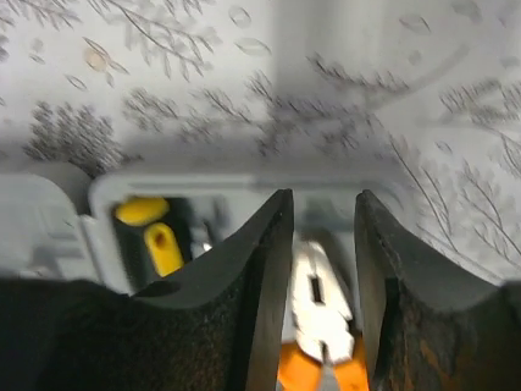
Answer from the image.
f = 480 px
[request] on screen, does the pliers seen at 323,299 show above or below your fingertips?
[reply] In the shot, the pliers seen at 323,299 is below the fingertips.
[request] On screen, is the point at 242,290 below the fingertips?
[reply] Yes.
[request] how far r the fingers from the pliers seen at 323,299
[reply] About 57 millimetres straight-line.
